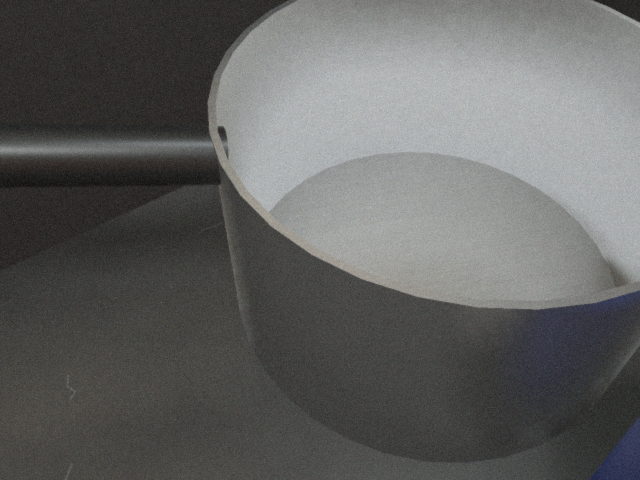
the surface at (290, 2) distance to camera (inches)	12.0
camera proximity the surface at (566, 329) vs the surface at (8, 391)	surface at (566, 329)
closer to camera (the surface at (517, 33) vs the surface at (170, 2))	surface at (517, 33)
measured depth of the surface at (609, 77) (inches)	12.6
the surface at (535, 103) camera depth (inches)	14.1
